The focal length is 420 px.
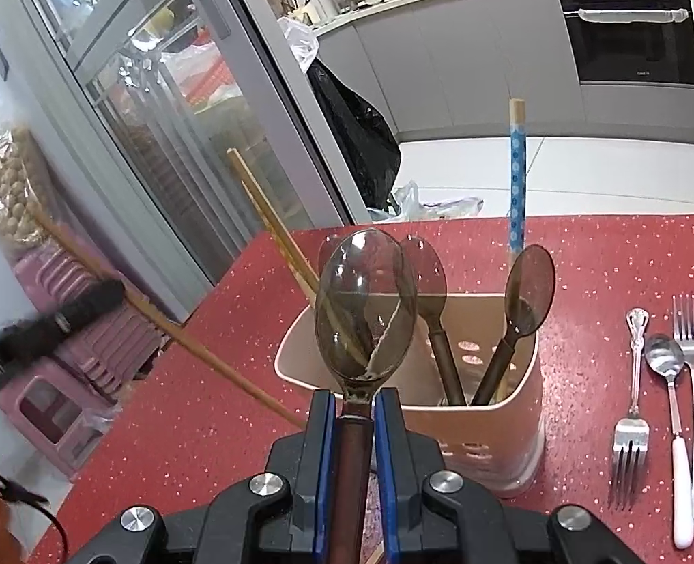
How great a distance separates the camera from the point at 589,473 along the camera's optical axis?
0.794 feet

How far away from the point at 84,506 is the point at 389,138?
99.4 cm

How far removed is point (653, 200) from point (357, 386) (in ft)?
5.038

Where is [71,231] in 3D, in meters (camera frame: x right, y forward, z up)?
(-0.999, 1.280, 0.191)

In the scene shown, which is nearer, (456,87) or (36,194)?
(36,194)

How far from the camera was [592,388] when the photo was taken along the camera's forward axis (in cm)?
29.1

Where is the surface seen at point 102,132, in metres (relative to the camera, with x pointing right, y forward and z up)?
(-0.653, 0.935, 0.404)

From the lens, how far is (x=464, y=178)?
5.736ft

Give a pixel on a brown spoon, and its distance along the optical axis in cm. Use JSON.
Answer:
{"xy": [363, 303], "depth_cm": 13.0}

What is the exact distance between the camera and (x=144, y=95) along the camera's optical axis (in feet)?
2.431

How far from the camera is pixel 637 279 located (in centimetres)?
34.5

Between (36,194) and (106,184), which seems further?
(36,194)

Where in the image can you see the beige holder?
[472, 378]

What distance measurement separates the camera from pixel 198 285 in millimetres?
1263

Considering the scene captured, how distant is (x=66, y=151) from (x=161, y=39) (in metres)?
0.626

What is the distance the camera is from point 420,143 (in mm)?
2209

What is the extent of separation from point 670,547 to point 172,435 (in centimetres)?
50.6

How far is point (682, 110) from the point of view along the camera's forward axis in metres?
1.206

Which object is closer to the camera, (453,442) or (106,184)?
(453,442)
